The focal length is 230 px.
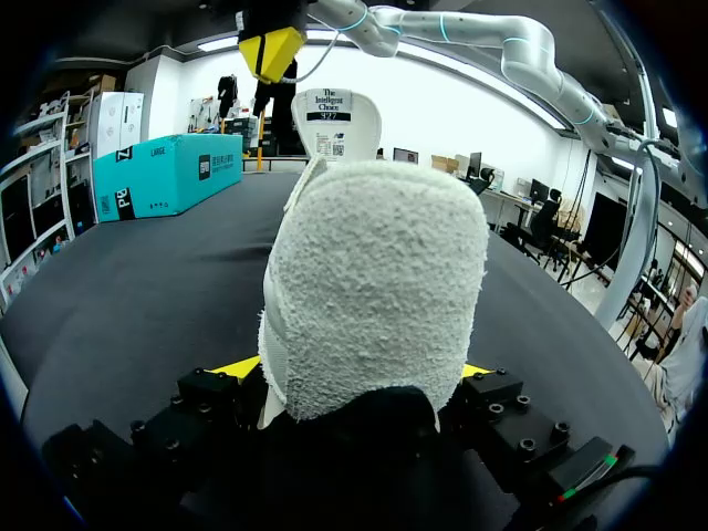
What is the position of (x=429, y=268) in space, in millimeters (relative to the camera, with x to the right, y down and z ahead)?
(19, -1, 54)

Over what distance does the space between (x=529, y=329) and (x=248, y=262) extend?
0.303 meters

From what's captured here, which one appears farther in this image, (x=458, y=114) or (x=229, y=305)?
(x=458, y=114)

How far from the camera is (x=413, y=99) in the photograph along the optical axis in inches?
99.10

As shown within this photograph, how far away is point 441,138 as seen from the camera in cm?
282.2

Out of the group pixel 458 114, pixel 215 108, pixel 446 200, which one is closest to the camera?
pixel 446 200

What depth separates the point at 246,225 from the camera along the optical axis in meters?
0.324

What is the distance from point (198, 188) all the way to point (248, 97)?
10.144 feet

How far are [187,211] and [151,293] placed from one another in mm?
284

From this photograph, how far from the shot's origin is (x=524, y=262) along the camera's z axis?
345mm

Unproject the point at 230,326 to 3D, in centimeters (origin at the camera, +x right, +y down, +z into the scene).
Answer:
(-8.8, 4.0, 15.1)

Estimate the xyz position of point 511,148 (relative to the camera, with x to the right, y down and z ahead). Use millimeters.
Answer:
(2768, -2121, 2923)

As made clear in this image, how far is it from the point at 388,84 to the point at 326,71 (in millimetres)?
855

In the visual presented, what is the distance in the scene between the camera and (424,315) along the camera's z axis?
0.057 meters

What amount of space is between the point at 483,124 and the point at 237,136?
3.786 m

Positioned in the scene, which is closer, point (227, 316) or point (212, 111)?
point (227, 316)

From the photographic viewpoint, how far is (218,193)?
1.667ft

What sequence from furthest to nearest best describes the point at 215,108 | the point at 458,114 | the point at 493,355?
1. the point at 458,114
2. the point at 215,108
3. the point at 493,355

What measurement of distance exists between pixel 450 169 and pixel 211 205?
3.055m

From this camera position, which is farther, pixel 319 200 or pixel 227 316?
pixel 227 316

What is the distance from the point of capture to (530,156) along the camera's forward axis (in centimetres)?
299.1

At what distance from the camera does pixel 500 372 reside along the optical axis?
7.3 centimetres

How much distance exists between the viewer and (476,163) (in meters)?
2.639
